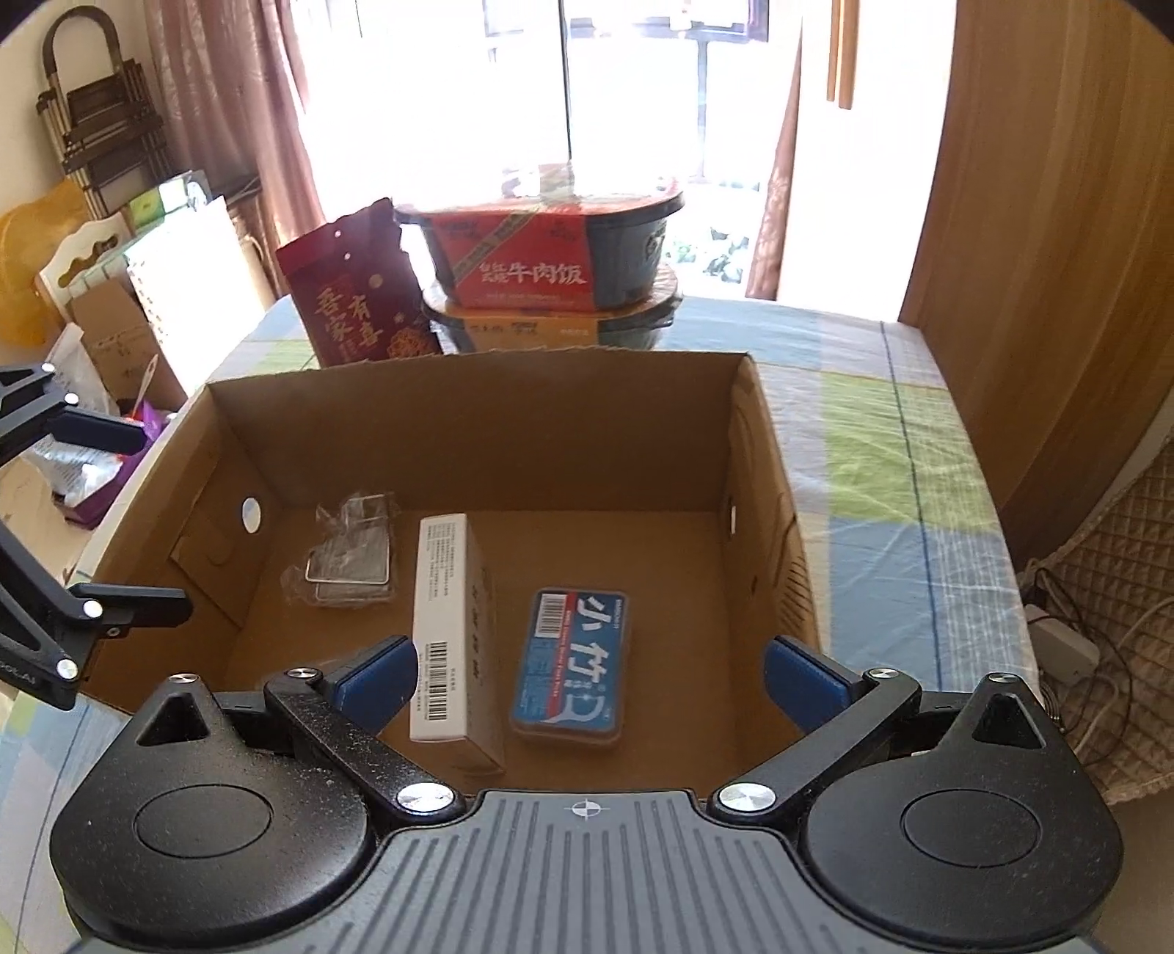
1. Determine the physical width of the blue flat case. Answer in cm. Round it. Leave out the unit.
5
2. Can you tell how far the dark red gift box seen at (x=354, y=301) is from the camera? Answer in cm. Round it. Leave out the unit.
39
3. In the actual world, the white medicine carton seen at (x=446, y=623) is how far from the open cardboard box seen at (x=470, y=410)? Answer in cm. Round it. Leave out the unit.
13
